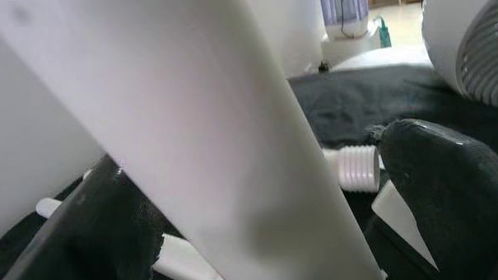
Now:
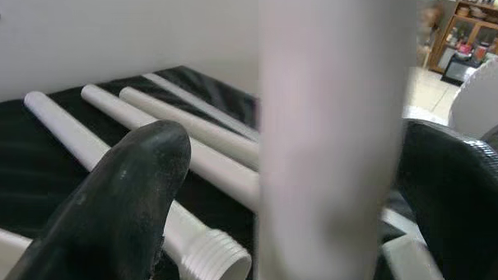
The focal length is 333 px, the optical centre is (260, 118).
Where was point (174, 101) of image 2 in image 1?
hidden
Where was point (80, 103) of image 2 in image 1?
hidden
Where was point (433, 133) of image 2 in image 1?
on the gripper
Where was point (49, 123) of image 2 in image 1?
hidden
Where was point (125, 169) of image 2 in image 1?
on the gripper
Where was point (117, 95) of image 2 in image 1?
hidden
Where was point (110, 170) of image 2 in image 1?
on the gripper
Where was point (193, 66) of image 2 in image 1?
hidden
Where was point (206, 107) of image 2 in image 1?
hidden
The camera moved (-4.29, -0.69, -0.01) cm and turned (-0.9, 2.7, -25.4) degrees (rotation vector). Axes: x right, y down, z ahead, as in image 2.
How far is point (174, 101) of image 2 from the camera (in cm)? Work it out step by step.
In image 1: hidden, so can't triangulate
Depth ≈ 58.0 cm
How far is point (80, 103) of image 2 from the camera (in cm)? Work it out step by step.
In image 1: hidden, so can't triangulate
Depth ≈ 52.0 cm
